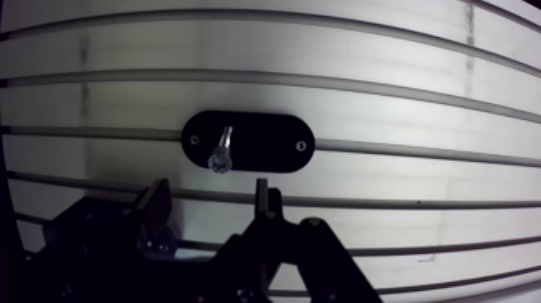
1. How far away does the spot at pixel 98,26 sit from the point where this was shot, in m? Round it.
Roughly 0.22 meters
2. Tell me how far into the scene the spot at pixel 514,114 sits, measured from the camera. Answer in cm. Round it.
Roughly 25 centimeters
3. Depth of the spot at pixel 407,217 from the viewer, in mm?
Roughly 265 millimeters
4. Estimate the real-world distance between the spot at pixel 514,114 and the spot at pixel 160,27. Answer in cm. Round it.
Roughly 35 centimeters
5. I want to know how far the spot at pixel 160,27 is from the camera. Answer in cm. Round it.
Roughly 22 centimeters
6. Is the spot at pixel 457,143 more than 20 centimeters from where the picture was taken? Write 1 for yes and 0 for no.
1
